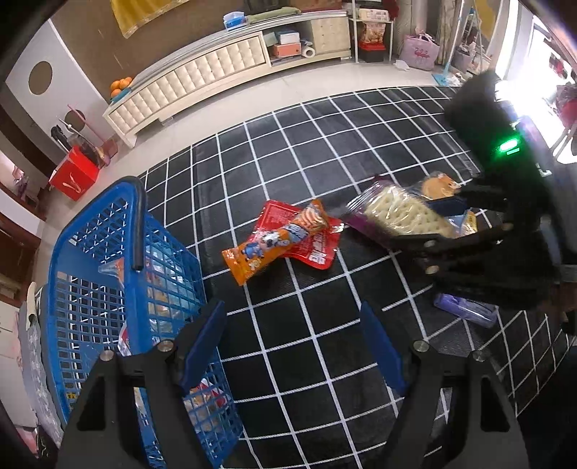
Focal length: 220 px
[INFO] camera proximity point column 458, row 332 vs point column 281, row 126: Point column 458, row 332
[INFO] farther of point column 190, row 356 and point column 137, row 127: Point column 137, row 127
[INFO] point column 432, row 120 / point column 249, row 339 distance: 415 mm
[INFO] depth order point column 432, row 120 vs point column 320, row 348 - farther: Point column 432, row 120
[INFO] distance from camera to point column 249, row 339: 201 mm
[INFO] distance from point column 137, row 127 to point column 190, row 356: 1675 mm
